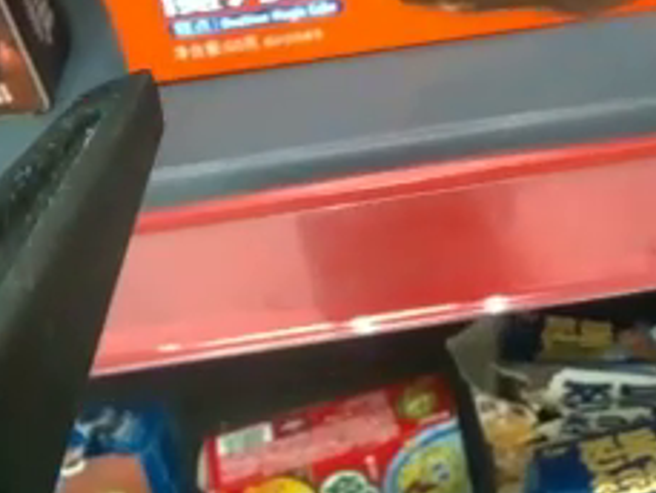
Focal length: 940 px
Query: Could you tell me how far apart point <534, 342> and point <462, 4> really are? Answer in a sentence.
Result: distance from point <534, 342> to point <462, 4> is roughly 30.2 cm
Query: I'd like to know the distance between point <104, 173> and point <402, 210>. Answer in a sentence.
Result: The real-world distance between point <104, 173> and point <402, 210> is approximately 14.2 cm.
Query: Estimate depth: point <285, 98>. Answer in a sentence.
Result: From the lens, point <285, 98> is about 27.0 cm away.
